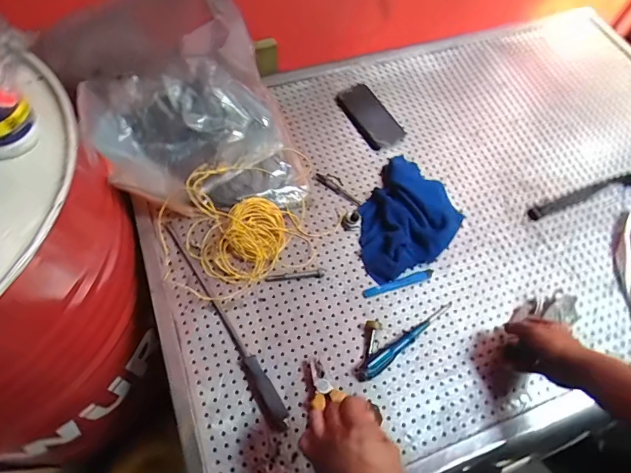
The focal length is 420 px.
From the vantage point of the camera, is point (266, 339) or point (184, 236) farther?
point (184, 236)

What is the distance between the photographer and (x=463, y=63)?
107.0 cm

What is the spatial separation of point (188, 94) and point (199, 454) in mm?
634

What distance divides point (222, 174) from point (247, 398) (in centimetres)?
38.7

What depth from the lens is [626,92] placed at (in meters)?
1.153

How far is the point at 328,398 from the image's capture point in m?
0.624

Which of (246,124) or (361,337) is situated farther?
(246,124)

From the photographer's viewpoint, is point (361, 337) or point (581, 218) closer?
point (361, 337)

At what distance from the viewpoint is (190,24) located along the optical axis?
0.897 metres

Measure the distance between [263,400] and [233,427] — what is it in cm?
5.5

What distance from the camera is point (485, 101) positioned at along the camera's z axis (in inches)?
39.68

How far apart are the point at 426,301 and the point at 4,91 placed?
670 mm

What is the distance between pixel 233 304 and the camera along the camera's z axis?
0.697 m

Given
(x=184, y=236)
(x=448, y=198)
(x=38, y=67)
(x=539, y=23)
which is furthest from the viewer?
(x=539, y=23)

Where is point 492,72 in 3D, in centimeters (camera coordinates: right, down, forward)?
(43.9, -40.7, 104.5)

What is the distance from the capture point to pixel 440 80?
102.3 centimetres

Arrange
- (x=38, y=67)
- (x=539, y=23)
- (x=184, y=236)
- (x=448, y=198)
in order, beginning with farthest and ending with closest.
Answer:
1. (x=539, y=23)
2. (x=448, y=198)
3. (x=184, y=236)
4. (x=38, y=67)

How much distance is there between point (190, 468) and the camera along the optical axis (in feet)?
1.897

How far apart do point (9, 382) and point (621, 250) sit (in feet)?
3.621

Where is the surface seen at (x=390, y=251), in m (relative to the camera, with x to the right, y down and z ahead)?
(0.132, 0.026, 0.738)

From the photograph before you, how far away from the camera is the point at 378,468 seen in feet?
1.328

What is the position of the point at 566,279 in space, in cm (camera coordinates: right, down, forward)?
(47.3, 8.2, 79.1)

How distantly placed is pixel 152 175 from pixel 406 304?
0.515 m
